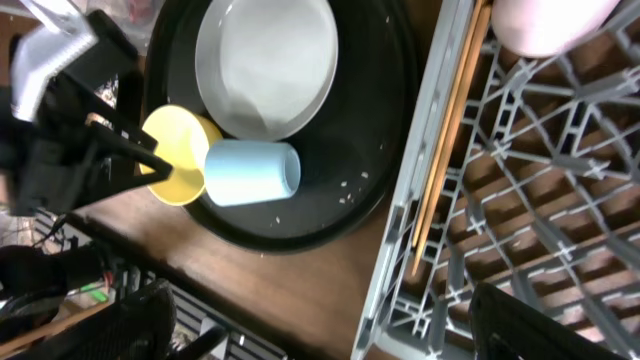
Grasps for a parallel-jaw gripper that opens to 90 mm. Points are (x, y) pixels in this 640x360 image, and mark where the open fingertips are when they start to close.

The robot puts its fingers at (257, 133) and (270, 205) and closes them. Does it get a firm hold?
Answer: Yes

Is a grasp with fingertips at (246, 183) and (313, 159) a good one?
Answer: No

